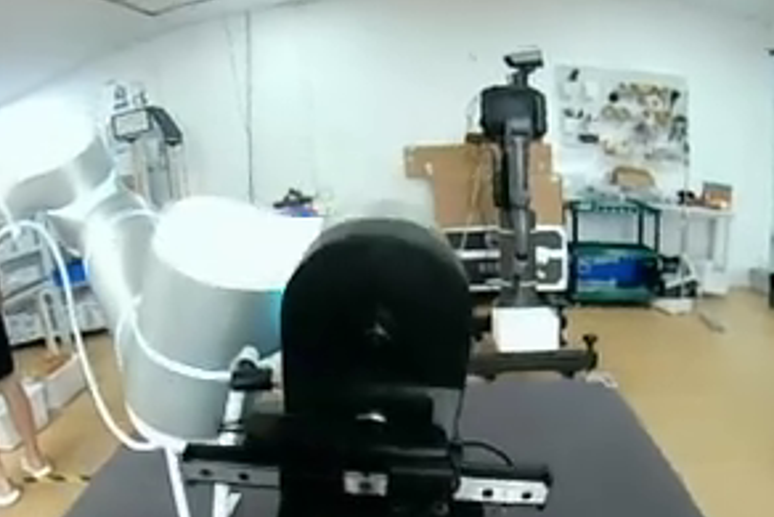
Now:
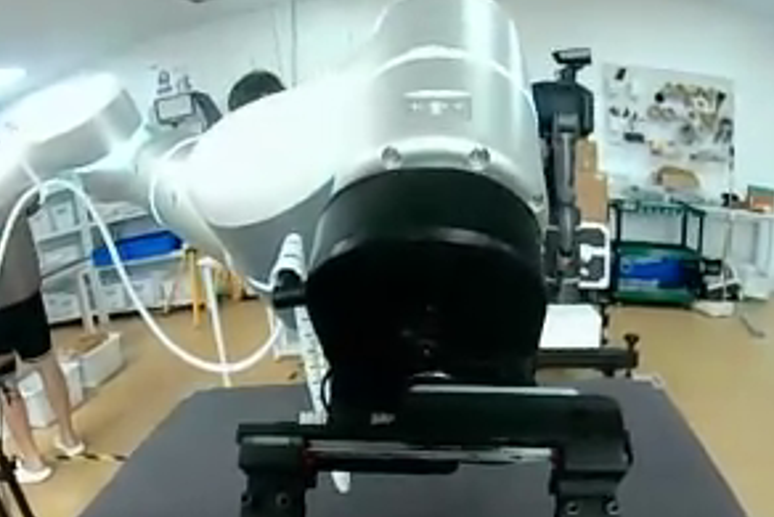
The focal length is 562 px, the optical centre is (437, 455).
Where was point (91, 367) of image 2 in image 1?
[54, 388]
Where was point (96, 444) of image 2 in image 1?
[62, 465]
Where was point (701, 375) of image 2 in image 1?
[659, 373]
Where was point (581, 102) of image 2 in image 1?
[534, 104]
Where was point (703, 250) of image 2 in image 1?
[660, 248]
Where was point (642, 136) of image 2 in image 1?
[596, 137]
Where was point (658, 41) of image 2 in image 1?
[611, 41]
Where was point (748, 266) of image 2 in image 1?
[706, 262]
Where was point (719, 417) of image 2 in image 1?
[679, 413]
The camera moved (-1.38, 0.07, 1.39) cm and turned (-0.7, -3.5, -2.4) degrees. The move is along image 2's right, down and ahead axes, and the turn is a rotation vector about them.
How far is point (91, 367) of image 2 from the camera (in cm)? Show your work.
Same point in image 1: (54, 388)
Lens distortion: too large to triangulate
Depth ≈ 284.6 cm
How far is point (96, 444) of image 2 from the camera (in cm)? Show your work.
Same point in image 1: (62, 465)
Lens distortion: too large to triangulate
Depth ≈ 230.3 cm
